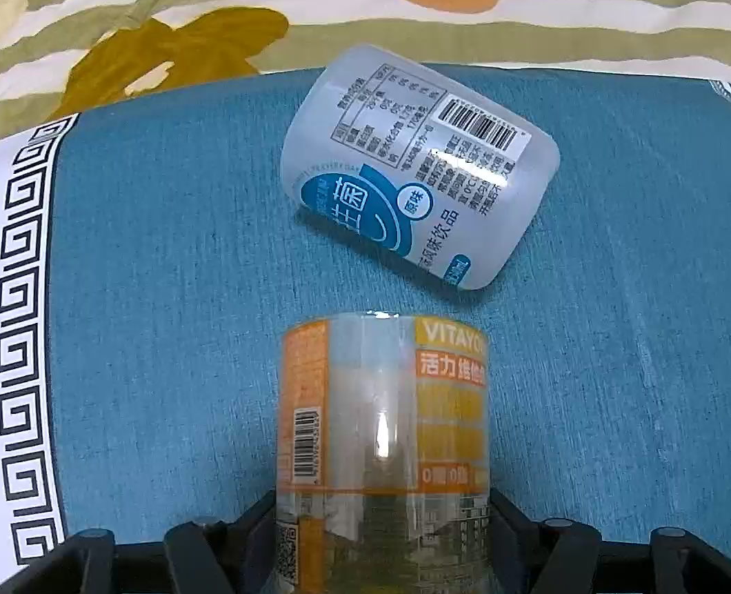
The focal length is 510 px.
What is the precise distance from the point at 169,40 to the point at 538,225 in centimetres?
45.6

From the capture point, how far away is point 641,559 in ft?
0.268

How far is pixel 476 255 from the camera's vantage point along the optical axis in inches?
5.78

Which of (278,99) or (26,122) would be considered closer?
(278,99)

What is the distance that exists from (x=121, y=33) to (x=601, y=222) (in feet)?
1.739

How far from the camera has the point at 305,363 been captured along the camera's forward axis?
0.120m

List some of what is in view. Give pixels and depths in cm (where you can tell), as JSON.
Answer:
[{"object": "orange-labelled clear cup", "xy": [384, 430]}, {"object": "white-blue cup", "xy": [418, 175], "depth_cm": 14.0}, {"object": "teal cloth", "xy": [636, 389], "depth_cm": 17.9}]

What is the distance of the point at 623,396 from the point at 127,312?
0.189 metres

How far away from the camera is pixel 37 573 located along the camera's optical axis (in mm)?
69

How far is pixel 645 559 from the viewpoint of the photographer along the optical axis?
8.1cm

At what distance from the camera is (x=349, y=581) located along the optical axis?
0.098m

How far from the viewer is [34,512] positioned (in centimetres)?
14.7

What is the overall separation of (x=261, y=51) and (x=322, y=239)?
362 mm

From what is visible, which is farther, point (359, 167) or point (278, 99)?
point (278, 99)

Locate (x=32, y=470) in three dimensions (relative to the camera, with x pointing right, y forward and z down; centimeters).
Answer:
(-12.4, 15.2, 5.8)

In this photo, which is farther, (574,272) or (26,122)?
(26,122)

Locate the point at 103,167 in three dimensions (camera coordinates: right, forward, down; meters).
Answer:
(-0.111, 0.196, -0.059)

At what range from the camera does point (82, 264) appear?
7.10 inches
